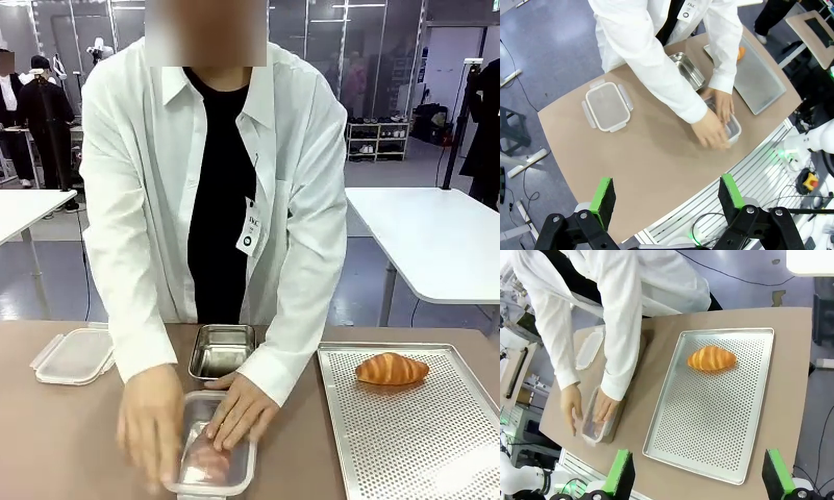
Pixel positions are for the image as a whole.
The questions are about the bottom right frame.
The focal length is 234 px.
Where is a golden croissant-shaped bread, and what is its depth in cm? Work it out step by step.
Location: (711, 358)
Endpoints: (711, 345), (711, 371)
Size in the image = 371 - 345 = 26 px
Real size ≈ 7.1 cm
Depth = focal length · real size / size in the image = 234 · 7.1 / 26 = 63.9 cm
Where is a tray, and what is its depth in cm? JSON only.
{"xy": [711, 421], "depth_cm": 58.6}
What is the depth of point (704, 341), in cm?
69.8
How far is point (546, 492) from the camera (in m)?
0.835
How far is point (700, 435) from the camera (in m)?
0.587
